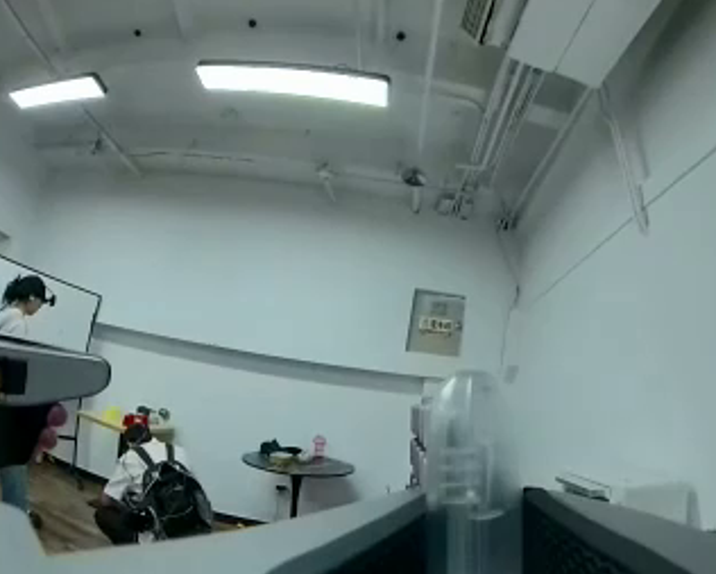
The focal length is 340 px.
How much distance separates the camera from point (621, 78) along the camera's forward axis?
1.415 meters

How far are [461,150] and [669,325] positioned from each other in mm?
2249

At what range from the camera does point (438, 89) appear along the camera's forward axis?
81.88 inches

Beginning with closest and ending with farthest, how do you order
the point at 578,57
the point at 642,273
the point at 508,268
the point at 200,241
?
the point at 642,273 → the point at 578,57 → the point at 508,268 → the point at 200,241

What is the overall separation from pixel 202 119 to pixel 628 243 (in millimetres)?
3433

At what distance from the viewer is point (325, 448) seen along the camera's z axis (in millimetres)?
2727

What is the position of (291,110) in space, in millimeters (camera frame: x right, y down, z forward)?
(-589, -1388, 2767)

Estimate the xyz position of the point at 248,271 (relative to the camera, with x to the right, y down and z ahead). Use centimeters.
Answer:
(-97.4, -14.5, 321.5)

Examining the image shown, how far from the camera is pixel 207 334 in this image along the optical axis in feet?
10.177

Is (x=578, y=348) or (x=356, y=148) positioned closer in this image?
(x=578, y=348)

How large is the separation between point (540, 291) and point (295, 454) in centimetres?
214.8

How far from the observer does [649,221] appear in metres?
1.055

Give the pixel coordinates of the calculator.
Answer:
[461,504]

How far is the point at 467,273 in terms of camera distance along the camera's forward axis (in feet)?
9.618

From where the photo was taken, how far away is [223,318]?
3.123m

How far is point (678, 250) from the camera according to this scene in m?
0.851

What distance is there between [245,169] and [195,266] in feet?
3.241

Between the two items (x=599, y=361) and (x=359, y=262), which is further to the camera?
(x=359, y=262)
